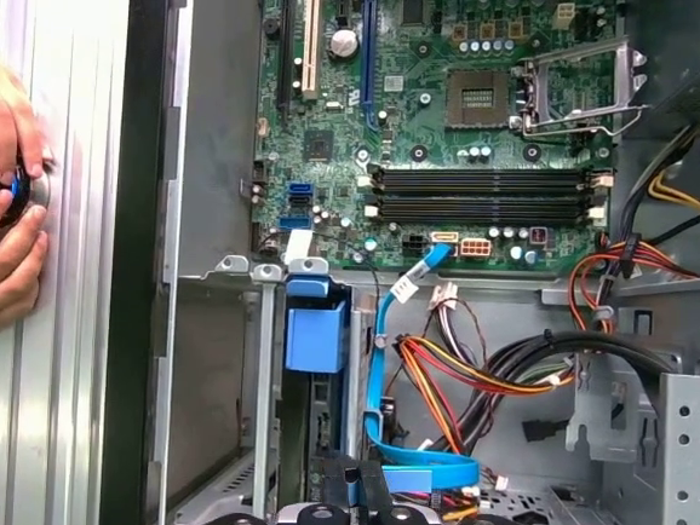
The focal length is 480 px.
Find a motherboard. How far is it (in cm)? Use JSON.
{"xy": [455, 121], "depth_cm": 32.7}
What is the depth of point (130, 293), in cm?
20.0
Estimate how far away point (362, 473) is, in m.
0.143
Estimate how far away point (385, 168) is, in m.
0.336
